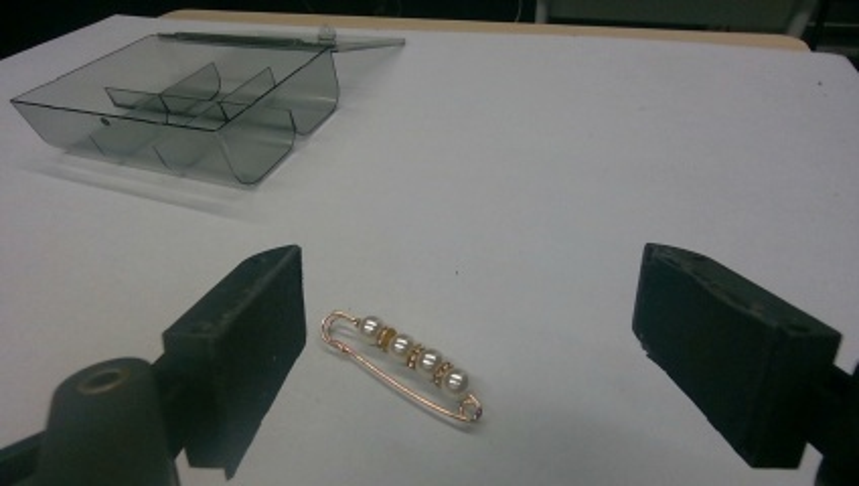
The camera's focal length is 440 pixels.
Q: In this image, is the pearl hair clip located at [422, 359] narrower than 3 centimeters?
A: yes
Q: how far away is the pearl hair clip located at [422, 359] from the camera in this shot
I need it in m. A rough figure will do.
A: It's 0.17 meters away.
